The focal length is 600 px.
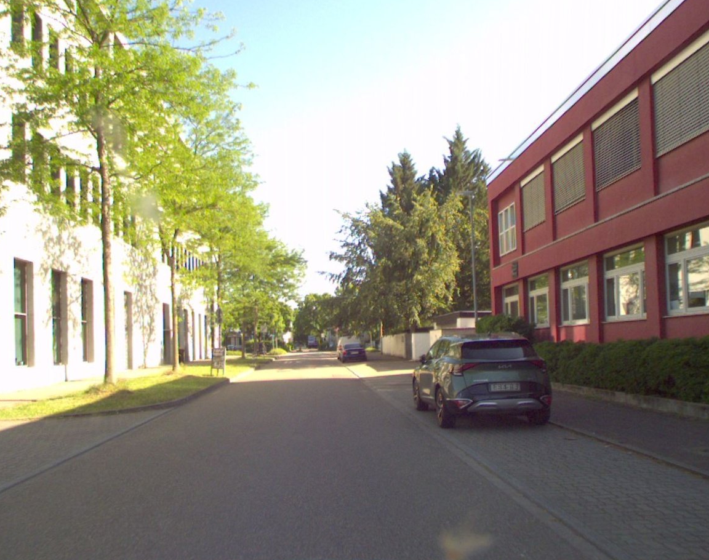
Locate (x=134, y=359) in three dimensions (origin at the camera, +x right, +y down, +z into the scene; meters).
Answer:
(-12.54, 4.47, 32.74)

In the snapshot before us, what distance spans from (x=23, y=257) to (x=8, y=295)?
180 centimetres

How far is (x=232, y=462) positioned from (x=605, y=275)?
1362 centimetres

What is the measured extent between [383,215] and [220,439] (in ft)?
116

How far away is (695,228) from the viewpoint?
13620 millimetres

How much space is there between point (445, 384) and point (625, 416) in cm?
327

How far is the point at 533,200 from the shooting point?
75.3 feet

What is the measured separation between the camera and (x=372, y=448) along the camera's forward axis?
27.3 feet

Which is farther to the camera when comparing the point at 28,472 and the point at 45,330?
the point at 45,330

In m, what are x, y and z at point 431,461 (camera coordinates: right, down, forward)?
(0.95, 2.26, 7.45)

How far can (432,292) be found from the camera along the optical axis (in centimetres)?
3860

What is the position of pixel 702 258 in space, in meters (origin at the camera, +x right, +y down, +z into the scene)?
(8.00, -0.43, 14.54)

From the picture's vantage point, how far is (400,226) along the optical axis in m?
39.8

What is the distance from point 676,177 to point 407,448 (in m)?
9.89

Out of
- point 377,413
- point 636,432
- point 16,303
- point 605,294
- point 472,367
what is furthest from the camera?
point 16,303

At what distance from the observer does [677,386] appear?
10935 millimetres

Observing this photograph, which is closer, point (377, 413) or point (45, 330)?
point (377, 413)

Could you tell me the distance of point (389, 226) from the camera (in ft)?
130

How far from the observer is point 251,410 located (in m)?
13.2

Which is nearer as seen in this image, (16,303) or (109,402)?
(109,402)

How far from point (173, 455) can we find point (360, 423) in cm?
392

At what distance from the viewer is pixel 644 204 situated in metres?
14.9

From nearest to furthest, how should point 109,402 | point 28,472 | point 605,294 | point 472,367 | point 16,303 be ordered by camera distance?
point 28,472 < point 472,367 < point 109,402 < point 605,294 < point 16,303
